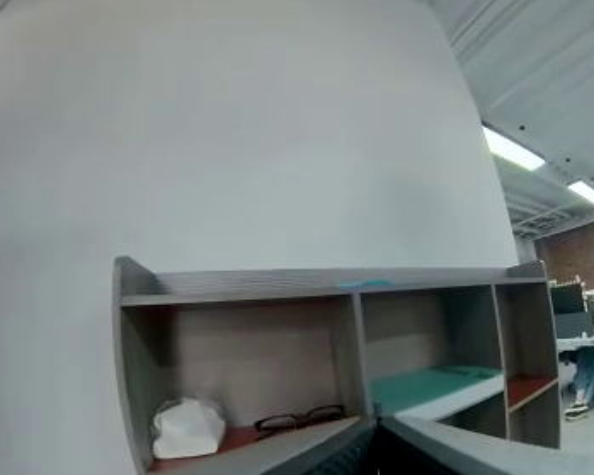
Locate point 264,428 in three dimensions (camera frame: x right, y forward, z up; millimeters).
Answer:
(-66, 335, -285)

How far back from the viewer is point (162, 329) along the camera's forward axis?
0.40 m

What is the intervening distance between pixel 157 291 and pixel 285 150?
365 millimetres

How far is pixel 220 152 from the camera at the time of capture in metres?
0.54

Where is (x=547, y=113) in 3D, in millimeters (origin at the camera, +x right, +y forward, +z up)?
(2153, 1626, 1327)

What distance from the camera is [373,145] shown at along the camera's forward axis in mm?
625

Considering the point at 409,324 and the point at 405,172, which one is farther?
the point at 405,172

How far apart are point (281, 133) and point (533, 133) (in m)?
2.86

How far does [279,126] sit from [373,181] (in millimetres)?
242

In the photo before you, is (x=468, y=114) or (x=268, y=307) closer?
(x=268, y=307)

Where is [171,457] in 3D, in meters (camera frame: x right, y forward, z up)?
(-0.183, 0.257, -0.264)

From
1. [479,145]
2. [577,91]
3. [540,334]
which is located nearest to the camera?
[540,334]

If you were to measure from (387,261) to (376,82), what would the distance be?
558 millimetres

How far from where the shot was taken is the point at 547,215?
3242 mm

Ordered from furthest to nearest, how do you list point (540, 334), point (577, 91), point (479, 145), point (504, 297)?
point (577, 91), point (479, 145), point (504, 297), point (540, 334)

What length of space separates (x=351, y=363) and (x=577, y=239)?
230.17 inches

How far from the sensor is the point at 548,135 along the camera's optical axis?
1.87m

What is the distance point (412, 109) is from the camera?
71.5cm

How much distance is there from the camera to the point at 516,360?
19.15 inches

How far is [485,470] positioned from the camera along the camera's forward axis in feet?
0.12

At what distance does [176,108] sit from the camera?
0.55 meters

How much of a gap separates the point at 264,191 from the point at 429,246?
39.0 centimetres

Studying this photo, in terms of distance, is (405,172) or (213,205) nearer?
(213,205)
